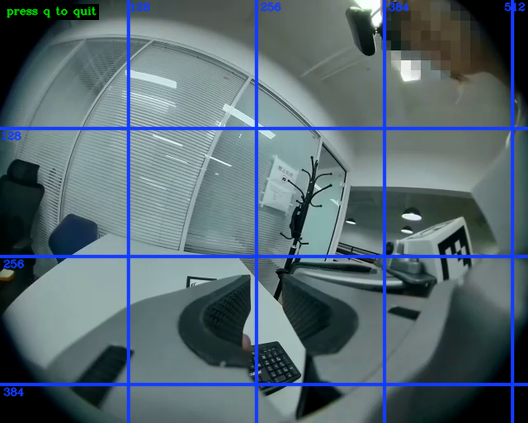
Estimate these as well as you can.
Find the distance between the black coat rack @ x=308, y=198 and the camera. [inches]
37.9
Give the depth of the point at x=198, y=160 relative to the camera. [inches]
30.0
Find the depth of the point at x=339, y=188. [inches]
74.3
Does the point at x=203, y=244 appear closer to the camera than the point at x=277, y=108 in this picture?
Yes.
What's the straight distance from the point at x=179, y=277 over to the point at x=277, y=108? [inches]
62.1
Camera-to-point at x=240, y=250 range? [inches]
39.7
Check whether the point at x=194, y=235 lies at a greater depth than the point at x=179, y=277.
Yes.
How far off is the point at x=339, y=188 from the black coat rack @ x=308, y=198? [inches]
52.2
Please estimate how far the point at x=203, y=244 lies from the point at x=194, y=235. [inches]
3.8
